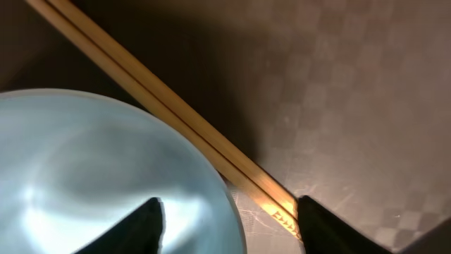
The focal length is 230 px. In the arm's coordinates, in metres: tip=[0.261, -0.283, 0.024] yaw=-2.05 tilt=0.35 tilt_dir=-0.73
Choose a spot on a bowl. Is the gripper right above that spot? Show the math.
Bowl: at (94, 157)
Spot straight below the gripper: (223, 201)
Offset right in the picture: about -0.062 m
Offset up in the picture: about 0.017 m
Picture right, in the arm's axes = (cos(yaw), sin(yaw)) = (cos(-2.05), sin(-2.05)) = (-0.461, -0.887)
Picture up, in the arm's axes = (-sin(yaw), cos(yaw)) = (0.887, -0.461)
Move = offset right * picture right + offset up * picture up = -0.062 * (-0.461, -0.887) + 0.017 * (0.887, -0.461) = (0.044, 0.047) m
Target = tip + move = (0.261, -0.283) + (0.044, 0.047) = (0.305, -0.236) m
Distance to move = sqrt(0.044^2 + 0.047^2) = 0.064 m
Lined up (within 0.02 m)? 0.064 >= 0.02, so no
